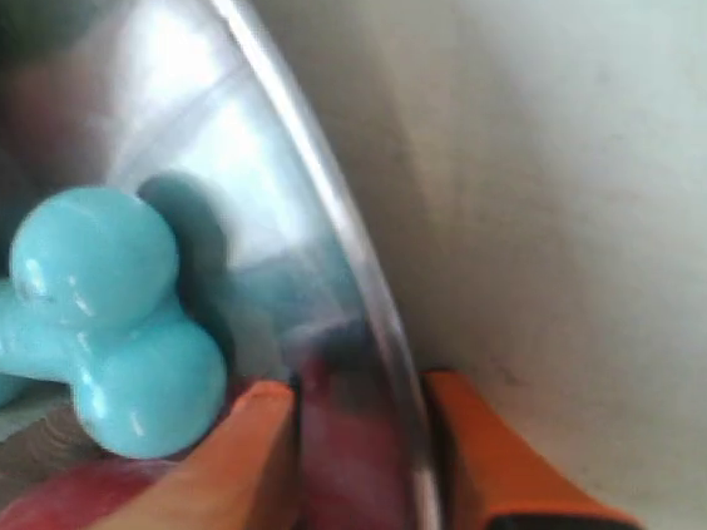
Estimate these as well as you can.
Question: What's the camera's distance to the surface at [138, 380]?
Answer: 11.2 cm.

Question: Work out how far the surface at [458, 518] is from the camera's viewpoint.
Answer: 9.8 cm.

Question: Can you tell how far the surface at [700, 41] is from the camera?
Answer: 8.0 cm.

